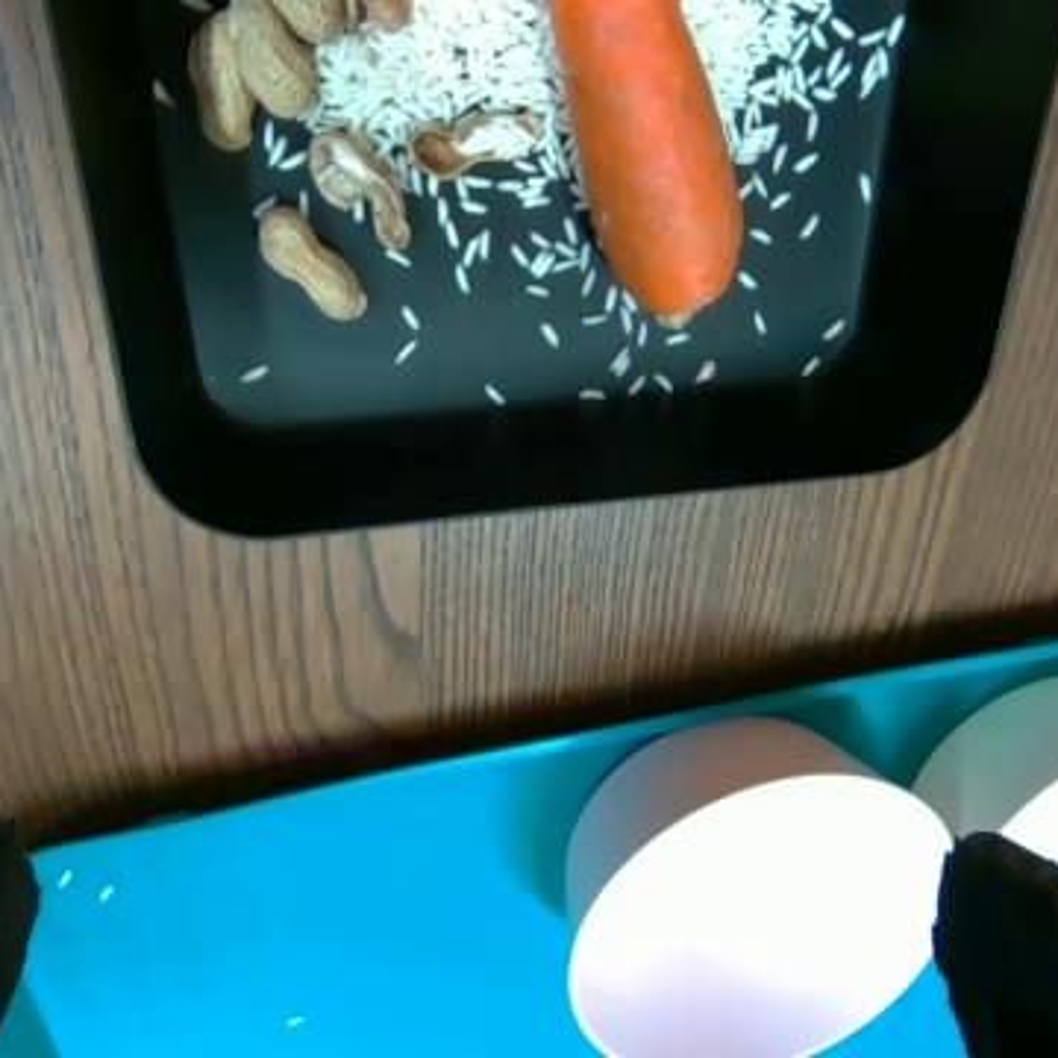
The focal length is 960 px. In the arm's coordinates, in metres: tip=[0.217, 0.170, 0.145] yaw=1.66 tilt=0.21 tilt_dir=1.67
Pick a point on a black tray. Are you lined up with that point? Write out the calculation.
Black tray: pixel (362, 442)
Spot straight below the gripper: (352, 401)
Error right in the image ≈ 0.002 m
Error up in the image ≈ -0.009 m
Image right, in the arm's axes = (cos(yaw), sin(yaw)) = (cos(1.66), sin(1.66)) = (-0.089, 0.996)
Image up, in the arm's axes = (-sin(yaw), cos(yaw)) = (-0.996, -0.089)
Move = error right × image right + error up × image up = 0.002 × (-0.089, 0.996) + (-0.009) × (-0.996, -0.089) = (0.009, 0.003) m
Target = tip + move = (0.217, 0.170) + (0.009, 0.003) = (0.226, 0.173) m
Length of the move = √(0.009² + 0.003²) = 0.009 m
Lined up (within 0.02 m)? 0.009 < 0.02, so yes
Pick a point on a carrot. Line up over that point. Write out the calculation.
Carrot: pixel (650, 136)
Spot straight below the gripper: (352, 401)
Error right in the image ≈ 0.060 m
Error up in the image ≈ 0.060 m
Image right, in the arm's axes = (cos(yaw), sin(yaw)) = (cos(1.66), sin(1.66)) = (-0.089, 0.996)
Image up, in the arm's axes = (-sin(yaw), cos(yaw)) = (-0.996, -0.089)
Move = error right × image right + error up × image up = 0.060 × (-0.089, 0.996) + 0.060 × (-0.996, -0.089) = (-0.065, 0.054) m
Target = tip + move = (0.217, 0.170) + (-0.065, 0.054) = (0.152, 0.224) m
Length of the move = √((-0.065)² + 0.054²) = 0.085 m
Already lined up (within 0.02 m)? 0.085 ≥ 0.02, so no
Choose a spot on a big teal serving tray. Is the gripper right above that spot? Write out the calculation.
Big teal serving tray: pixel (324, 921)
Spot straight below the gripper: (352, 401)
Error right in the image ≈ -0.018 m
Error up in the image ≈ -0.171 m
Image right, in the arm's axes = (cos(yaw), sin(yaw)) = (cos(1.66), sin(1.66)) = (-0.089, 0.996)
Image up, in the arm's axes = (-sin(yaw), cos(yaw)) = (-0.996, -0.089)
Move = error right × image right + error up × image up = -0.018 × (-0.089, 0.996) + (-0.171) × (-0.996, -0.089) = (0.172, -0.003) m
Target = tip + move = (0.217, 0.170) + (0.172, -0.003) = (0.389, 0.167) m
Length of the move = √(0.172² + (-0.003)²) = 0.172 m
Lined up (within 0.02 m)? 0.172 ≥ 0.02, so no
